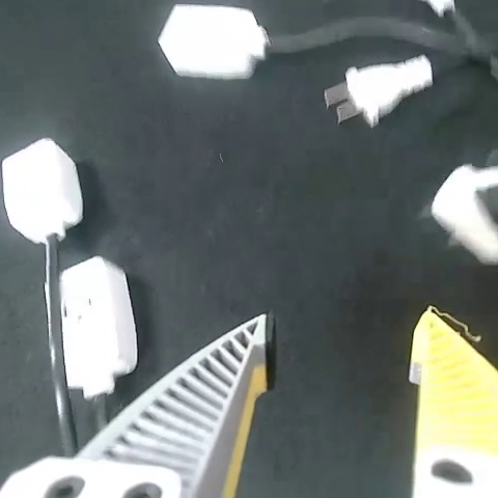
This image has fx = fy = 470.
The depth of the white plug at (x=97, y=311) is 0.200 meters.
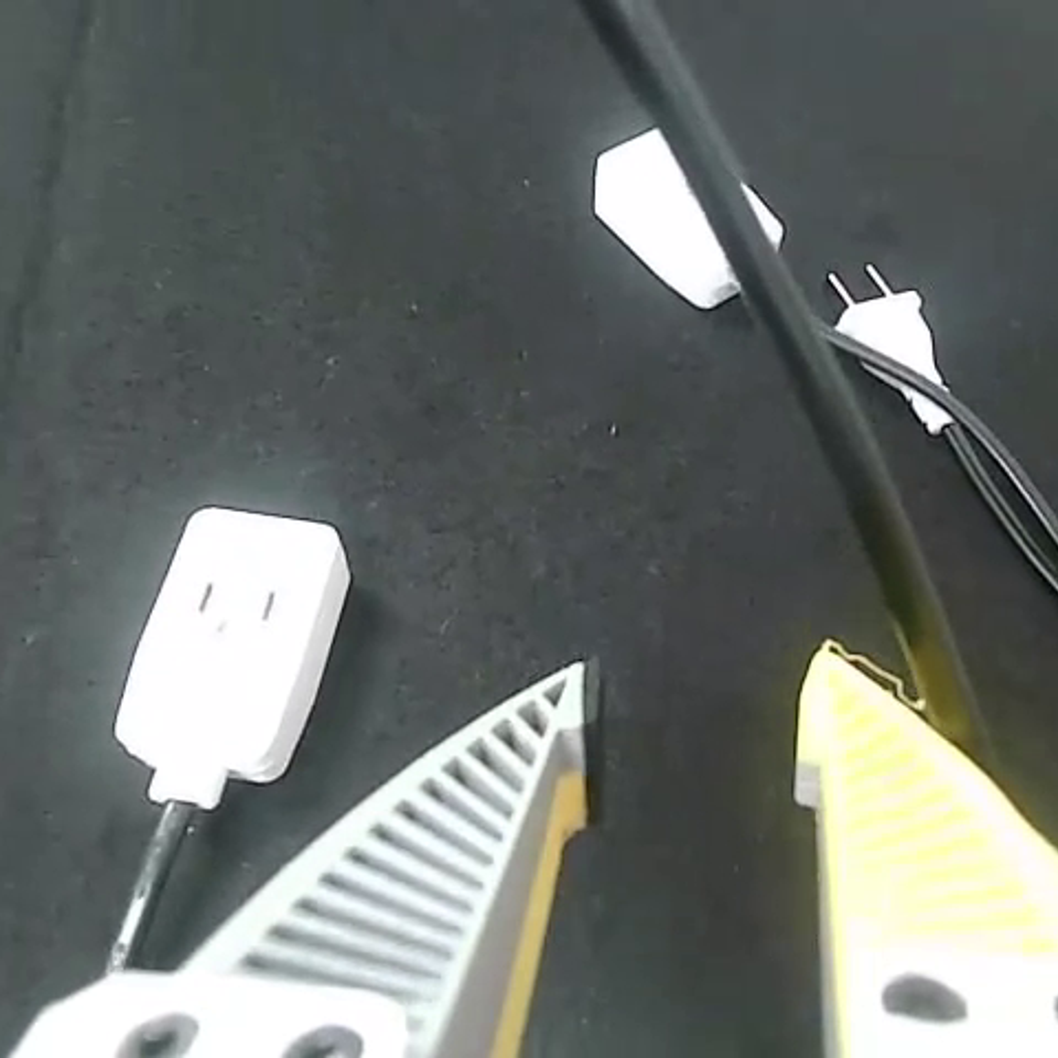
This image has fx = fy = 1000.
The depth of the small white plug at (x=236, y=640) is 0.194 meters.
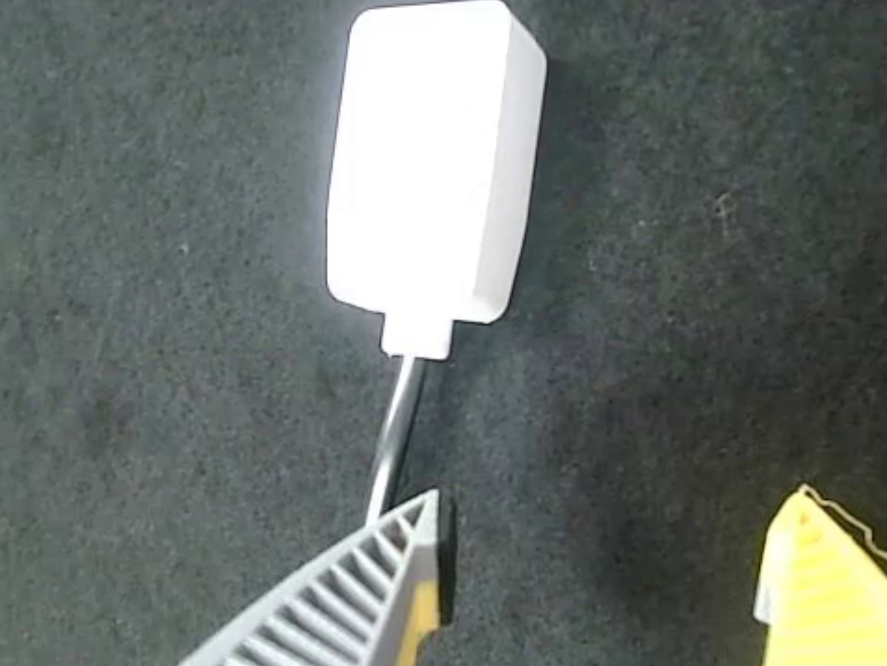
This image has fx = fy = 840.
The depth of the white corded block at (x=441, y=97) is 0.136 meters.
